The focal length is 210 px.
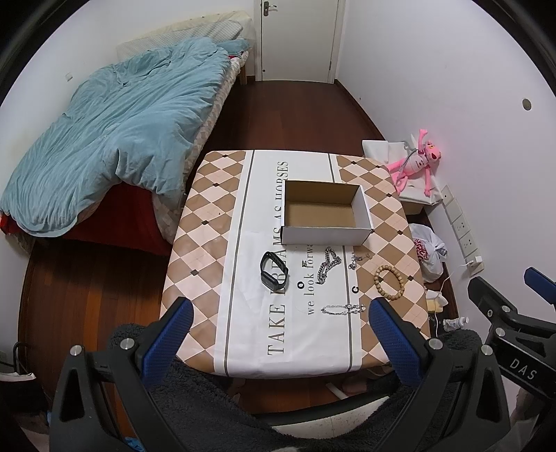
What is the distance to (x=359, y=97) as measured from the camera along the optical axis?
1583 millimetres

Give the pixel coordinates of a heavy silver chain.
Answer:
(328, 266)

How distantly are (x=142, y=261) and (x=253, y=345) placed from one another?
831mm

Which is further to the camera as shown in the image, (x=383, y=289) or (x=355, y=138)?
(x=355, y=138)

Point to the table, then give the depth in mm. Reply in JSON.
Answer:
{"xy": [205, 243], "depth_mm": 447}

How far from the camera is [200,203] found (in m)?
0.503

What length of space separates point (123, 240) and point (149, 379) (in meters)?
0.804

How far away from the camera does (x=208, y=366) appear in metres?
0.323

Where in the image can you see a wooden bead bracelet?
(390, 282)

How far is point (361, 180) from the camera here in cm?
56.1

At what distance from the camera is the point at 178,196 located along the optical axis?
52.2 cm

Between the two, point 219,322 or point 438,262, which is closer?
point 219,322

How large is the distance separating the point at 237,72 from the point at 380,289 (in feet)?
5.406

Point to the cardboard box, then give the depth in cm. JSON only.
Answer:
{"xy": [325, 240], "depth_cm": 43.6}

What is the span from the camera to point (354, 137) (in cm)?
143.8

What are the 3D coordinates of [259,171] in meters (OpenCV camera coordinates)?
(-0.054, -0.179, 0.564)

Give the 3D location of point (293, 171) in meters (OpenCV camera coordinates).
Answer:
(0.039, -0.180, 0.568)

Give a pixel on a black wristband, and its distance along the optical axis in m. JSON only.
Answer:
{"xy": [274, 271], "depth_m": 0.422}

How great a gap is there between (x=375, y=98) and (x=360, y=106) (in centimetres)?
32.2

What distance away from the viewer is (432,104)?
2.403ft

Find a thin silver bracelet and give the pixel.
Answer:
(342,308)

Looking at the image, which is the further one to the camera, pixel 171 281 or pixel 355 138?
pixel 355 138

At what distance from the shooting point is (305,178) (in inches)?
21.81
